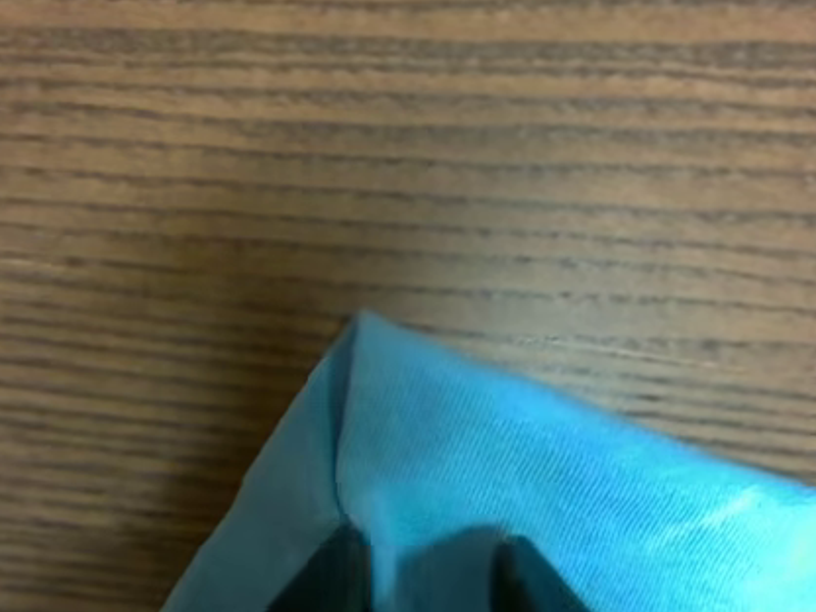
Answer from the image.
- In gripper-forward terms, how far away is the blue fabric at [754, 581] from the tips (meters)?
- Looks like 0.007 m.
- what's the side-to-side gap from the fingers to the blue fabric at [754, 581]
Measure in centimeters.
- It's 5.5 cm right.
